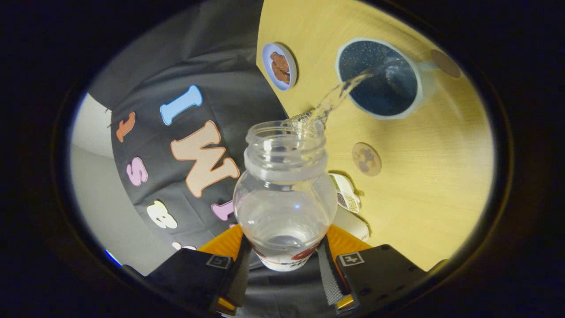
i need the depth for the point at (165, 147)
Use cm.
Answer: The camera is 60.2 centimeters from the point at (165, 147).
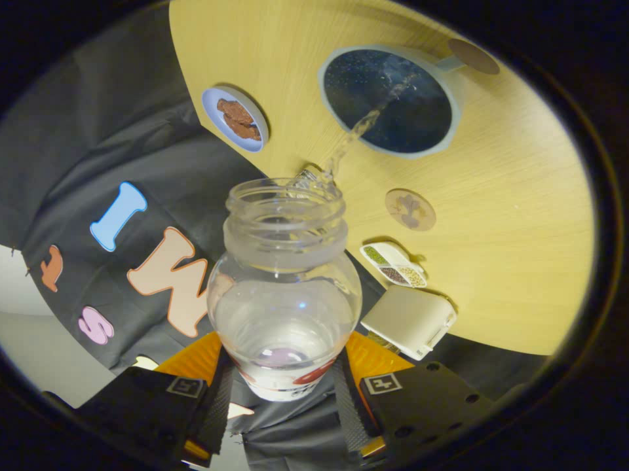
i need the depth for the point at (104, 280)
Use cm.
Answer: The camera is 51.4 centimeters from the point at (104, 280).
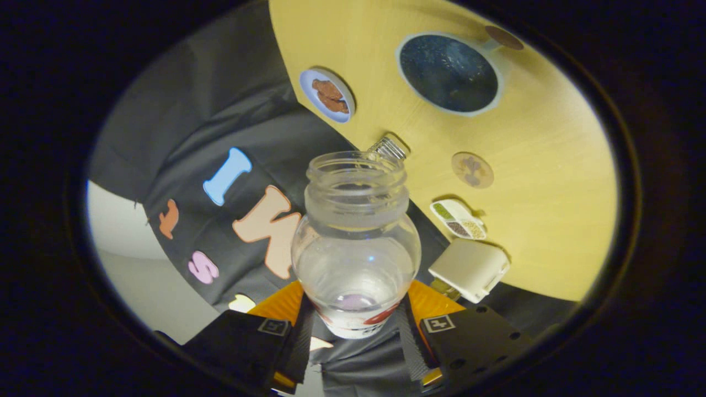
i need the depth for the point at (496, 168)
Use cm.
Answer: The camera is 22.3 centimeters from the point at (496, 168).
